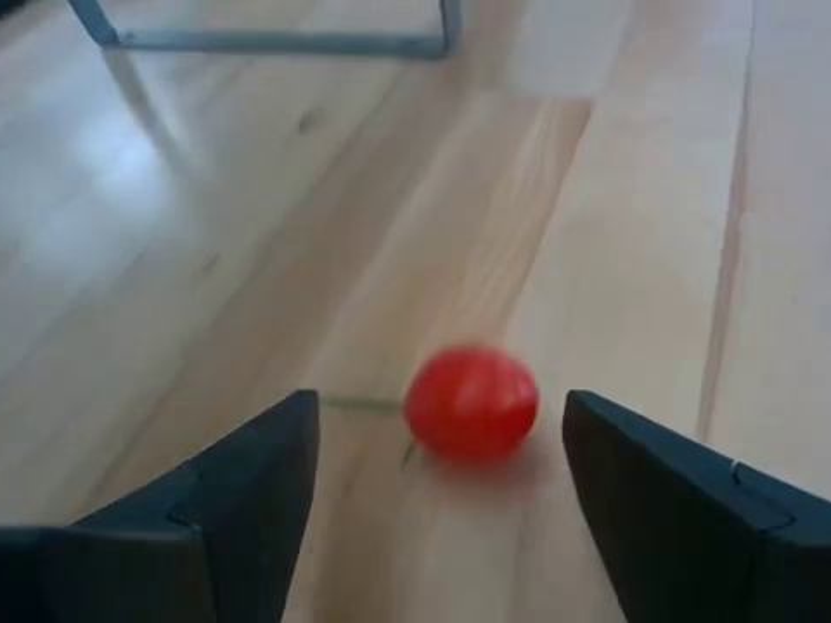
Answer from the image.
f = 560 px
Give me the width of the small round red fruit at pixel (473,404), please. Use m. 0.024 m
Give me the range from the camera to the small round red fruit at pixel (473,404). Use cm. 10.6 cm
